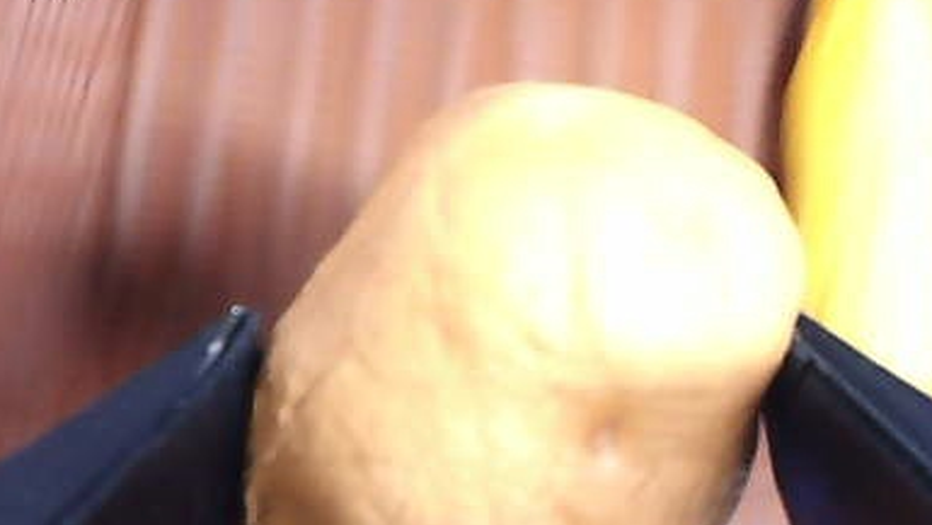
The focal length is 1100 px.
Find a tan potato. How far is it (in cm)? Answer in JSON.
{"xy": [526, 385], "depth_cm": 9.9}
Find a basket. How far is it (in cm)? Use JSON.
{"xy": [323, 22], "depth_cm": 34.2}
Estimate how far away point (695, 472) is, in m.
0.108
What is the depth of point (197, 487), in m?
0.107
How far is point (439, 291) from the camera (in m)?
0.102
